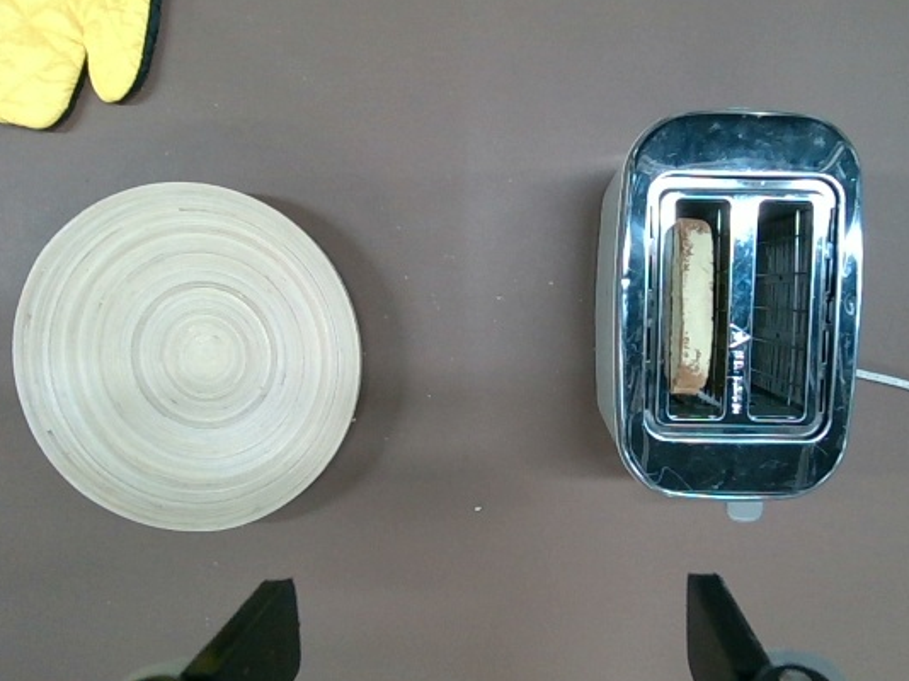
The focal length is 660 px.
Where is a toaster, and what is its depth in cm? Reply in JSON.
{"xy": [731, 242], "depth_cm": 41.1}
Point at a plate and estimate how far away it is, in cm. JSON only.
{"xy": [189, 354], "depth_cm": 59.5}
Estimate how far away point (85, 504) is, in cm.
62.1
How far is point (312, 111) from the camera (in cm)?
58.4
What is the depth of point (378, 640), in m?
0.626
